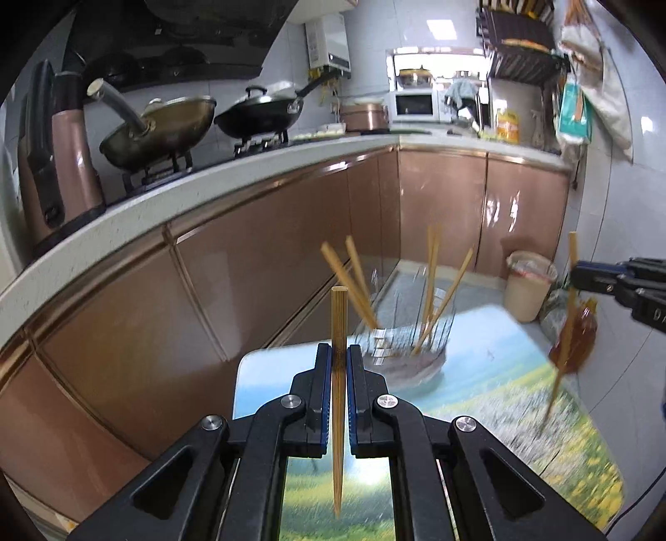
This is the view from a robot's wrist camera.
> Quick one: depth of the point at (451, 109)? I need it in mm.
Approximately 1166 millimetres.
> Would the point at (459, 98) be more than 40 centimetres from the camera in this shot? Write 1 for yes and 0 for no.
1
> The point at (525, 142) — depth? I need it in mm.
Approximately 1079 millimetres.
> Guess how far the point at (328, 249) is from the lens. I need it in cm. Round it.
Approximately 32 centimetres.
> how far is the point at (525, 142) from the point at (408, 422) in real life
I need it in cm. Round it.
Approximately 177 centimetres.
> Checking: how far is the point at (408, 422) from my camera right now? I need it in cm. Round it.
Approximately 7 centimetres.
